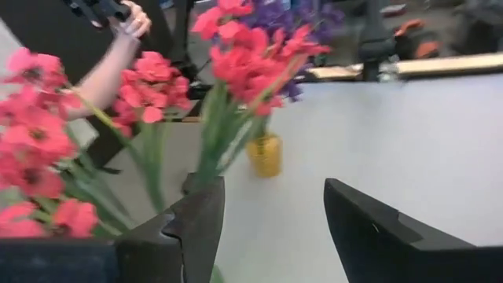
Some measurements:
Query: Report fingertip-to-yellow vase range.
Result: 16.1 inches
